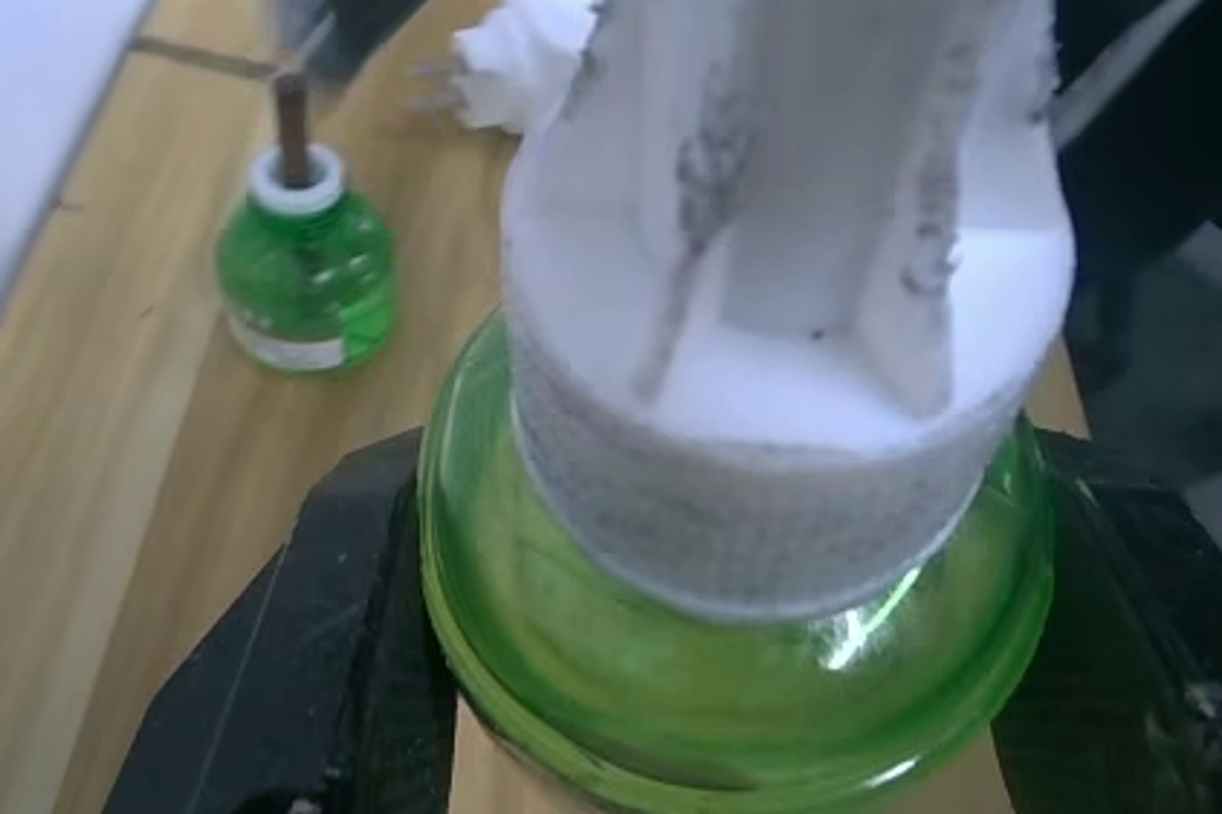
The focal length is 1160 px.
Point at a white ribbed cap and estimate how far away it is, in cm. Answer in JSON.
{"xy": [786, 273], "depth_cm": 5.3}
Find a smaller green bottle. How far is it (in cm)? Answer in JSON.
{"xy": [305, 250], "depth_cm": 28.0}
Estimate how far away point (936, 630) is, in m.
0.07
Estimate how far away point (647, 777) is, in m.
0.07
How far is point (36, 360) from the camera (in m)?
0.32
